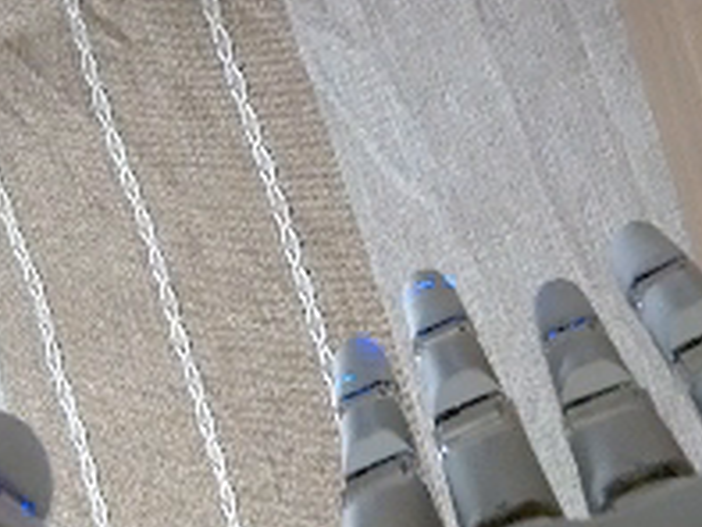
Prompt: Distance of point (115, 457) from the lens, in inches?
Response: 25.2 inches

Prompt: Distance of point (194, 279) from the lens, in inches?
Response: 24.8 inches

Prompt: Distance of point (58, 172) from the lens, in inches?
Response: 25.9 inches

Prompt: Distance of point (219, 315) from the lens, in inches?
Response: 24.6 inches

